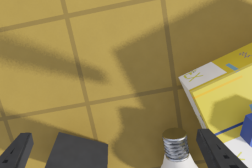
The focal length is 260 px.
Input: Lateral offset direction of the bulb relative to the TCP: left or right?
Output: Right.
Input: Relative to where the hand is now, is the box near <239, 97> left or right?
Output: Right.
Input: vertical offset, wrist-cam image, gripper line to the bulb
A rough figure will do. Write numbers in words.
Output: One inch down.
